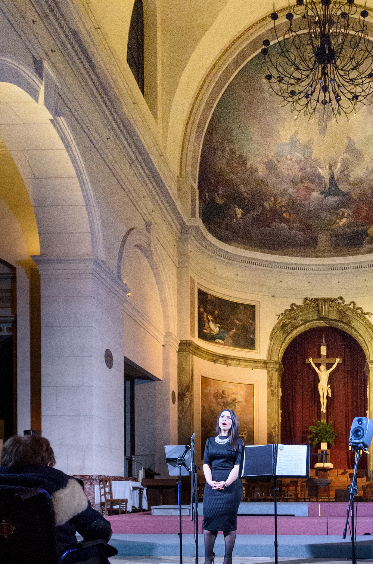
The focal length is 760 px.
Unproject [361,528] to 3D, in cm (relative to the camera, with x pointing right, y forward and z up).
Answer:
(228, 984, -320)

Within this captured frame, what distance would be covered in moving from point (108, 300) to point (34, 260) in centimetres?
151

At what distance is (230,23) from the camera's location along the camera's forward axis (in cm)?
1891

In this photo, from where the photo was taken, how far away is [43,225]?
39.1 ft

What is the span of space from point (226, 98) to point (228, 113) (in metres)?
0.45

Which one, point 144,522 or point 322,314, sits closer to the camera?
point 144,522

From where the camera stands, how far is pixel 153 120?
16.8m

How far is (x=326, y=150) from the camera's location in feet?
73.1

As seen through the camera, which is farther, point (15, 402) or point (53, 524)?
point (15, 402)

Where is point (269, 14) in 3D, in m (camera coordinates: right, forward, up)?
(2.17, 19.98, 6.95)

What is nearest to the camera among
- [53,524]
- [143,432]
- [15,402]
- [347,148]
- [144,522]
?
[53,524]

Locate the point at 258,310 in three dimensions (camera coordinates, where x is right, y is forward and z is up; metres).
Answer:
(2.15, 22.65, -0.84)

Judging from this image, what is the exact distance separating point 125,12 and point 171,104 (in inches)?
176

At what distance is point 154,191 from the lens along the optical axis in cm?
1656

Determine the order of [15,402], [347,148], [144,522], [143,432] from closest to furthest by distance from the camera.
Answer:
[144,522], [15,402], [143,432], [347,148]

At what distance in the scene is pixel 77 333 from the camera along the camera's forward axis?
1178 cm

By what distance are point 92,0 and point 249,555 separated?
8350 millimetres

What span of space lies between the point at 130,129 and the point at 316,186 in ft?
32.9

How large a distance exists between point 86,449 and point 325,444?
12.0m

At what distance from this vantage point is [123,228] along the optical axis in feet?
45.7

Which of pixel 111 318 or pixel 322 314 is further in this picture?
pixel 322 314

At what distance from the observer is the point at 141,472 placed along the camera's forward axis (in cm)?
1572

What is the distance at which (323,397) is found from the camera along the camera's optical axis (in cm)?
2321
